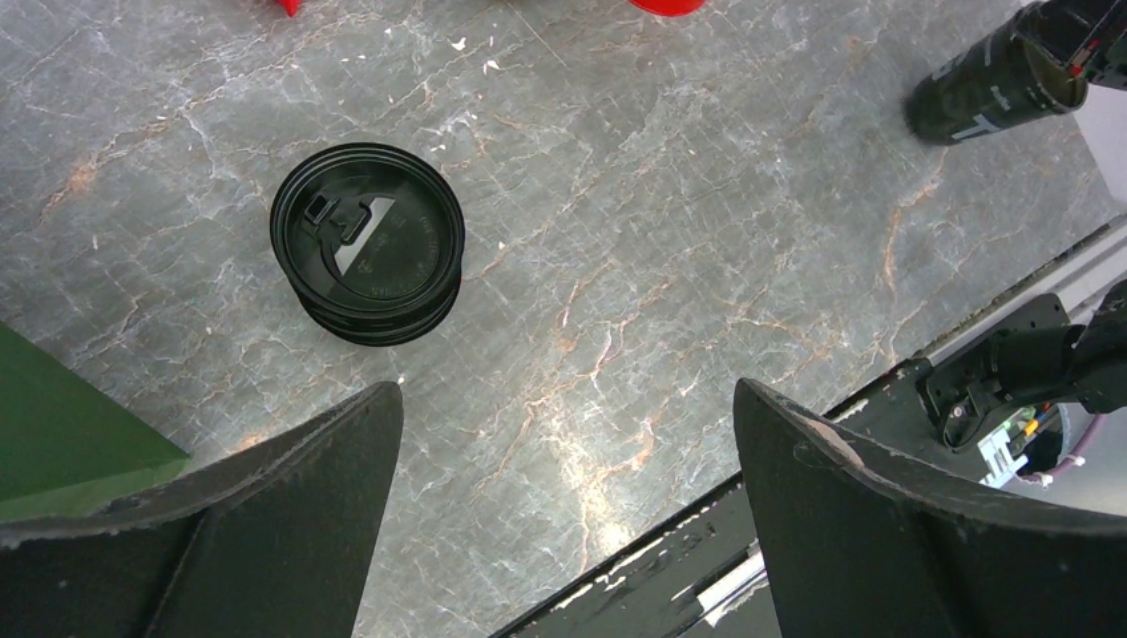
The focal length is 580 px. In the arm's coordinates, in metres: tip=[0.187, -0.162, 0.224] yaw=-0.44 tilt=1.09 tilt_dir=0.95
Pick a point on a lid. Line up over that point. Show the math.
Lid: at (366, 213)
Spot straight below the gripper: (457, 414)
Error right in the picture ≈ -0.057 m
Error up in the picture ≈ 0.102 m
Picture right, in the arm's axes = (cos(yaw), sin(yaw)) = (cos(-0.44), sin(-0.44)) = (0.905, -0.426)
Picture up, in the arm's axes = (-sin(yaw), cos(yaw)) = (0.426, 0.905)
Move = error right × picture right + error up × picture up = -0.057 × (0.905, -0.426) + 0.102 × (0.426, 0.905) = (-0.008, 0.117) m
Goal = tip + move = (0.187, -0.162) + (-0.008, 0.117) = (0.179, -0.045) m
Length of the move = √((-0.008)² + 0.117²) = 0.117 m
Lined up before the move (within 0.02 m)? 0.117 ≥ 0.02, so no
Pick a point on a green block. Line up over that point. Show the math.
Green block: at (84, 455)
Spot straight below the gripper: (457, 414)
Error right in the picture ≈ -0.149 m
Error up in the picture ≈ -0.017 m
Picture right, in the arm's axes = (cos(yaw), sin(yaw)) = (cos(-0.44), sin(-0.44)) = (0.905, -0.426)
Picture up, in the arm's axes = (-sin(yaw), cos(yaw)) = (0.426, 0.905)
Move = error right × picture right + error up × picture up = -0.149 × (0.905, -0.426) + (-0.017) × (0.426, 0.905) = (-0.142, 0.048) m
Goal = tip + move = (0.187, -0.162) + (-0.142, 0.048) = (0.045, -0.114) m
Length of the move = √((-0.142)² + 0.048²) = 0.150 m
Lined up before the move (within 0.02 m)? 0.150 ≥ 0.02, so no
